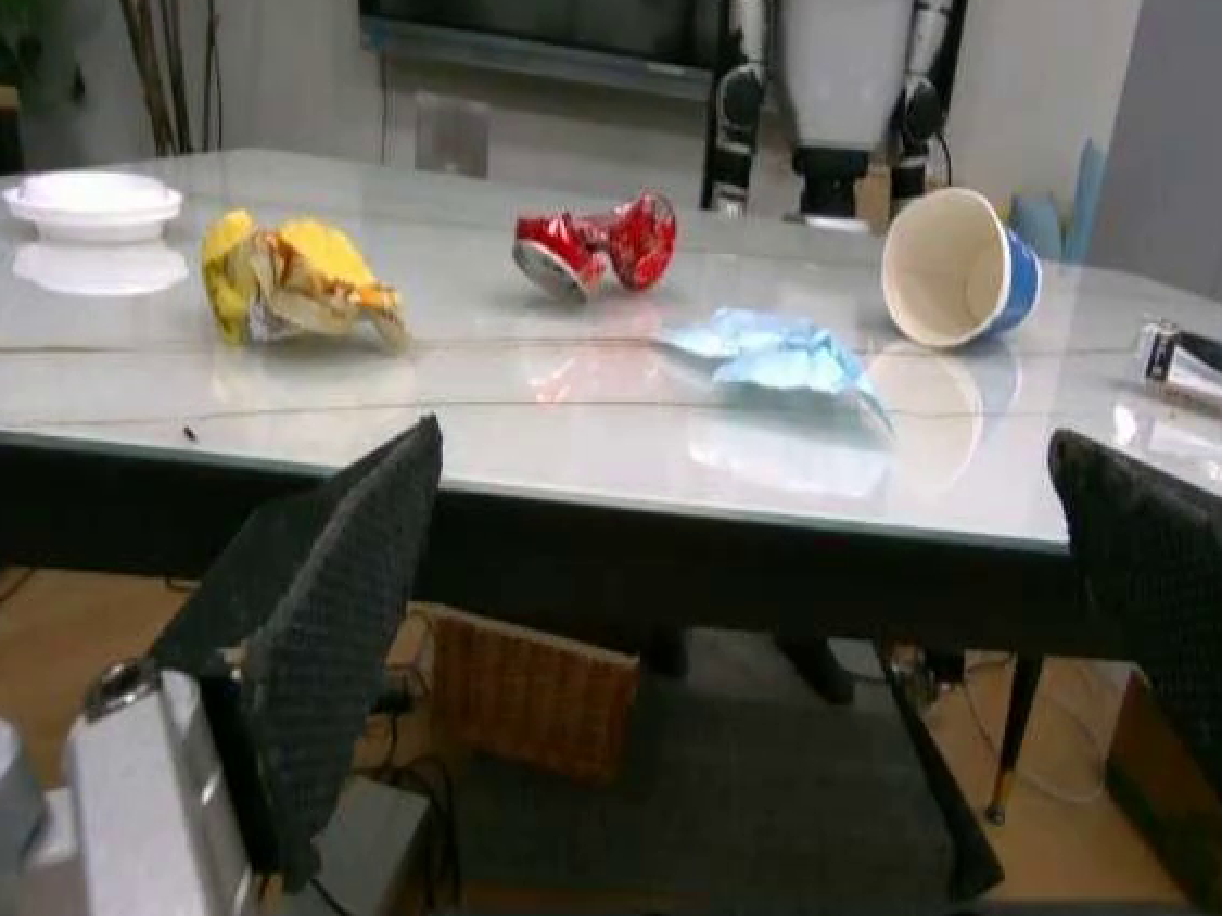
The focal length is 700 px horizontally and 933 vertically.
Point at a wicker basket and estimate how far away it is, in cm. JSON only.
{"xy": [532, 697], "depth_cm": 103.7}
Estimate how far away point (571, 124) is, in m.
2.433
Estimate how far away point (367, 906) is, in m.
0.942
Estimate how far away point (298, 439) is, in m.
0.253
